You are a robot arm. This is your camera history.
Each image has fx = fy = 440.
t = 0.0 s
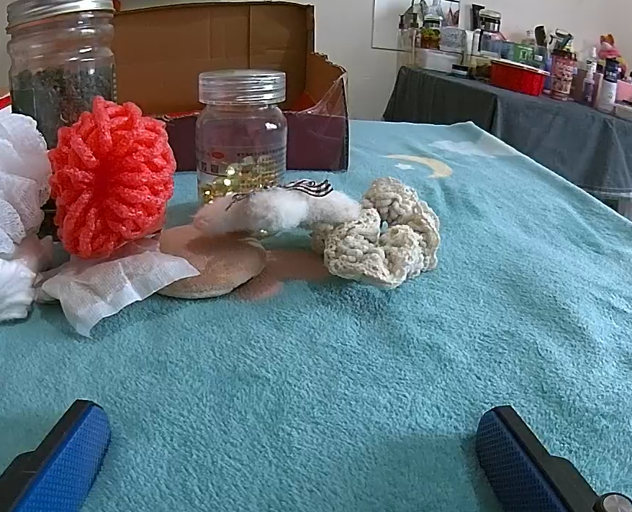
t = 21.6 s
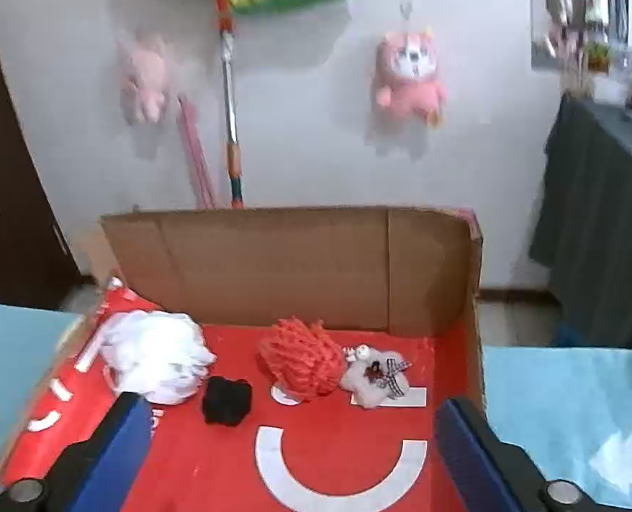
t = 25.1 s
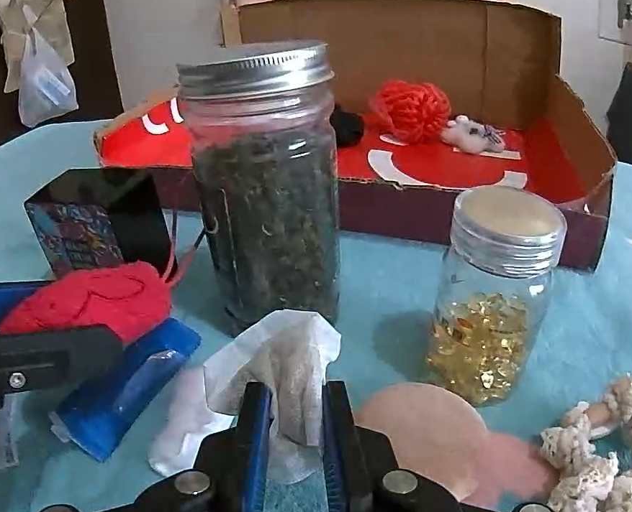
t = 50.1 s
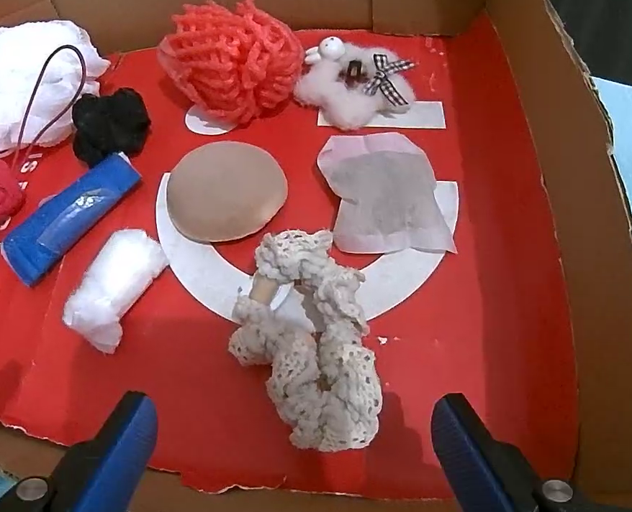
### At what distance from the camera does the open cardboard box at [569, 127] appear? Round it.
It's about 13 cm away.

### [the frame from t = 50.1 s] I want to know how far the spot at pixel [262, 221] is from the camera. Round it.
The spot at pixel [262, 221] sits about 18 cm away.

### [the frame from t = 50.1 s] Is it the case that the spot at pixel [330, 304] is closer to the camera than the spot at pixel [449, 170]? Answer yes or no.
yes

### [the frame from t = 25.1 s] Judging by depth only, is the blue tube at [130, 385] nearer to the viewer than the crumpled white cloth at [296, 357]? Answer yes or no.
no

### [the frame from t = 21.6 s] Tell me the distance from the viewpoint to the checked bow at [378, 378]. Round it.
The depth is 37 cm.

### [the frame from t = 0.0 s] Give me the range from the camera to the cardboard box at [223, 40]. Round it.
Maybe 49 cm.

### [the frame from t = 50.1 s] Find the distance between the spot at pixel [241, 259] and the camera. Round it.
18 cm from the camera.

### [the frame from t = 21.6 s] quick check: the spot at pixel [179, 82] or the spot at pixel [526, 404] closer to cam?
That would be the spot at pixel [526, 404].

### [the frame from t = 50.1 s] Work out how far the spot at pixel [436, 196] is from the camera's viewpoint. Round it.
It's about 19 cm away.

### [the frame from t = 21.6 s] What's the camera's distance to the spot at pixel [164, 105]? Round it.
Approximately 128 cm.

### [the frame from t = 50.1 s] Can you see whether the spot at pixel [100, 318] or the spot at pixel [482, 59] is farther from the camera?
My answer is the spot at pixel [482, 59].

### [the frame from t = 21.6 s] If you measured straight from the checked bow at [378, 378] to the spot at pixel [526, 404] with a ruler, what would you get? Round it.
Close to 14 cm.

